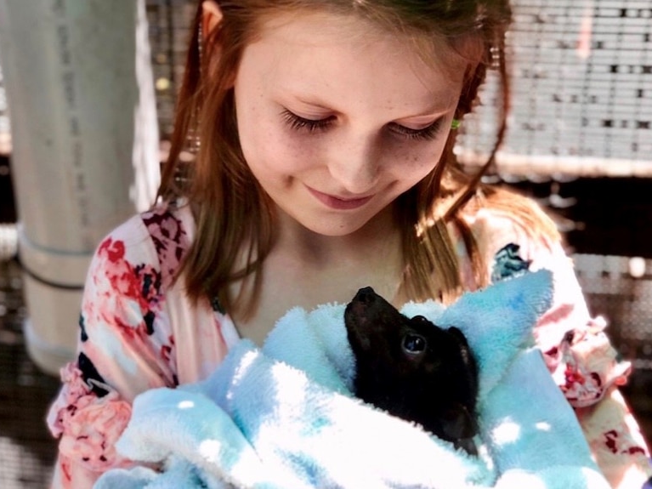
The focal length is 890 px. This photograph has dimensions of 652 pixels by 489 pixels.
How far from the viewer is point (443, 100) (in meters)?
0.59

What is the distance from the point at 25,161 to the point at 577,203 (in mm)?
830

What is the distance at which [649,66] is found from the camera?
1.41 metres

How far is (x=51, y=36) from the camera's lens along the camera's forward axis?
0.94m

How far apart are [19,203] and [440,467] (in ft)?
2.32

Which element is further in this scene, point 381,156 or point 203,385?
point 203,385

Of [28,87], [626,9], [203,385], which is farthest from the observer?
[626,9]

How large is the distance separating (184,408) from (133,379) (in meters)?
0.16

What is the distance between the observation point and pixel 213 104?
0.71 meters

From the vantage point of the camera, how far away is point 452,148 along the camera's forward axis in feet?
2.37

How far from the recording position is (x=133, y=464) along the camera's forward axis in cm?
72

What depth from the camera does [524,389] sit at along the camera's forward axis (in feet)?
2.10

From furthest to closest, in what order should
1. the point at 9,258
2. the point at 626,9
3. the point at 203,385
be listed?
the point at 9,258 → the point at 626,9 → the point at 203,385

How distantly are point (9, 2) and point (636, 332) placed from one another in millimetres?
1235

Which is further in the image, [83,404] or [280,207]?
[83,404]

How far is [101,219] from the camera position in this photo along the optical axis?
3.30 ft

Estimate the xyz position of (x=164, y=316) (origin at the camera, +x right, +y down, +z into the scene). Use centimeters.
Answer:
(-15, 6, 81)

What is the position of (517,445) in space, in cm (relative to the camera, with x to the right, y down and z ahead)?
(13, 14, 62)

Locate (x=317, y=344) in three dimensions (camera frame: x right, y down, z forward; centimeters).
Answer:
(-1, 7, 61)

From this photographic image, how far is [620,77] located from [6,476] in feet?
4.62

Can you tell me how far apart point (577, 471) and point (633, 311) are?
42.5 inches

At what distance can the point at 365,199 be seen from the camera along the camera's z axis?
618mm

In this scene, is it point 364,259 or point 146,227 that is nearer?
point 364,259
